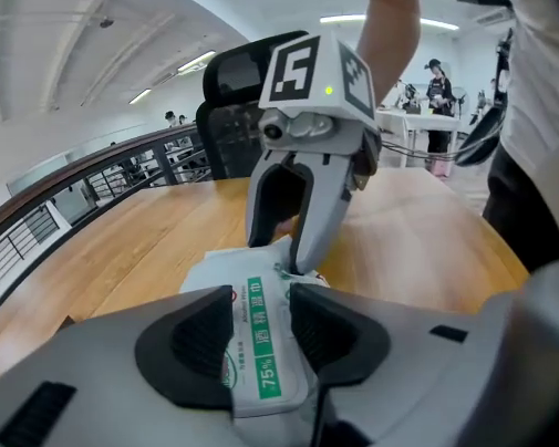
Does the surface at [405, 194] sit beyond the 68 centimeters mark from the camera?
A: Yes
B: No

B

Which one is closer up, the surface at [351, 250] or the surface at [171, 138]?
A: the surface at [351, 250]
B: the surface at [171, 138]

A

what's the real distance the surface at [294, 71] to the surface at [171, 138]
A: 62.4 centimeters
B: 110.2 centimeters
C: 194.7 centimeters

B

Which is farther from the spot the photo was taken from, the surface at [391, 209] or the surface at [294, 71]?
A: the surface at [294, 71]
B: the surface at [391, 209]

B

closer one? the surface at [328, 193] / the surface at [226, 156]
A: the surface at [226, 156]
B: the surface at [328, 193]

B

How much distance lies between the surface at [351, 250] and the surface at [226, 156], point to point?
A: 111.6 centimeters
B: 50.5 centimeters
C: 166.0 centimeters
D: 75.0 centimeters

B

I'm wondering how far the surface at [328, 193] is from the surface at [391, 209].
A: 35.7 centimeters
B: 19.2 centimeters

B

